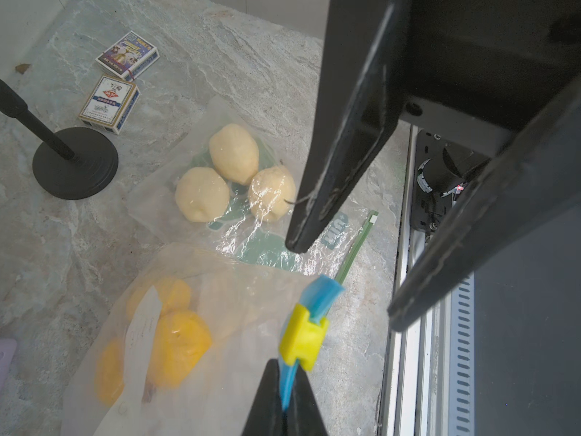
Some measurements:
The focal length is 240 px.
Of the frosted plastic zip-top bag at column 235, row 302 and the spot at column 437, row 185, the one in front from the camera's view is the frosted plastic zip-top bag at column 235, row 302.
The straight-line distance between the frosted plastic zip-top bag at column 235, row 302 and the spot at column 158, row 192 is 20.3 centimetres.
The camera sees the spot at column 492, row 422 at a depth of 34.5 centimetres.
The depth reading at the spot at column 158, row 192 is 38.5 centimetres.
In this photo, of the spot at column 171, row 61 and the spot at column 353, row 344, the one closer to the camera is the spot at column 353, row 344.
